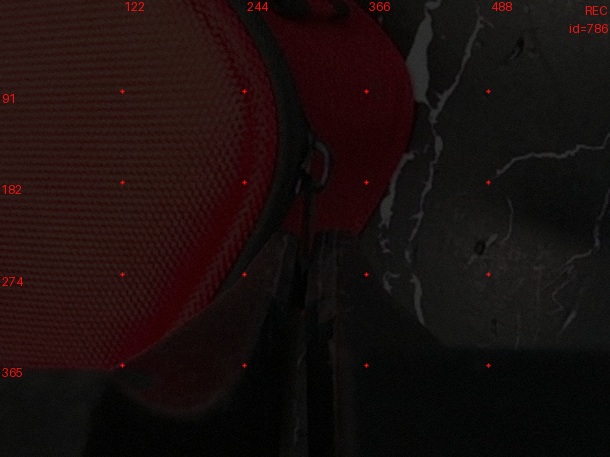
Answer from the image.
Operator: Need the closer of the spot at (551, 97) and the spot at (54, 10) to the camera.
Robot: The spot at (54, 10) is nearer the lens.
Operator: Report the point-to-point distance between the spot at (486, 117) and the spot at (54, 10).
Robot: Roughly 12.8cm in a straight line.
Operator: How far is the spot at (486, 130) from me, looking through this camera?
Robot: That's 21.9cm.
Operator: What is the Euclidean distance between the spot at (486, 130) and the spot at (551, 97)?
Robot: Looks like 2.2cm.
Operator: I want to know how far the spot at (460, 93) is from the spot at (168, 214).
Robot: It's about 11.0cm.
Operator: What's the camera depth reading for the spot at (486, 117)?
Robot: The spot at (486, 117) sits about 21.8cm away.
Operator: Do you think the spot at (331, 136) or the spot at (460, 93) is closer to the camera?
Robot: The spot at (331, 136) is in front.
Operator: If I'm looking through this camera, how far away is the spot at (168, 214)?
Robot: About 15.0cm.
